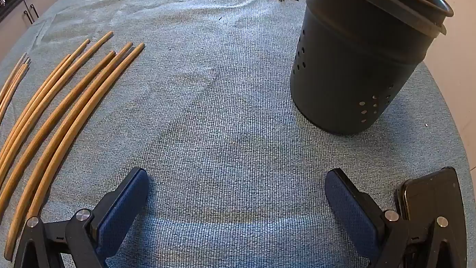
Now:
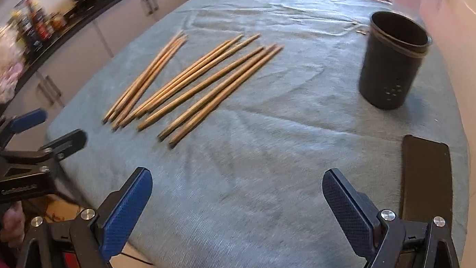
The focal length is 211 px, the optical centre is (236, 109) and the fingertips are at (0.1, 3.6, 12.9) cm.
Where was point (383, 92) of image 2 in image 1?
[355, 107]
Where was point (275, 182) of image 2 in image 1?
out of view
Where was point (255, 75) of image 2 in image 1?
[94, 116]
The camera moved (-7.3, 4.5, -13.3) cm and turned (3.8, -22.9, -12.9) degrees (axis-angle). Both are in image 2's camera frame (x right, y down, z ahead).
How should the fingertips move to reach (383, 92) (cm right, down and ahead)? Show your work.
Same point in image 1: (355, 107)
Lens distortion: too large to triangulate
Depth by eye ≈ 20.4 cm
Right of the camera ≈ 17.3 cm
Down from the camera ≈ -2.0 cm
Offset = (right, down, depth) − fingertips = (17.3, -2.0, 20.4) − (0.1, 3.6, 12.9) = (17.2, -5.6, 7.5) cm
If I closed now, would that point be between the fingertips? no
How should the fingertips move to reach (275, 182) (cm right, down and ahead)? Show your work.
Same point in image 1: out of view, so can't triangulate
Depth by eye ≈ 18.9 cm
Right of the camera ≈ 3.7 cm
Down from the camera ≈ 6.9 cm
Offset = (right, down, depth) − fingertips = (3.7, 6.9, 18.9) − (0.1, 3.6, 12.9) = (3.6, 3.3, 6.0) cm
If I closed now, would that point be between the fingertips? no
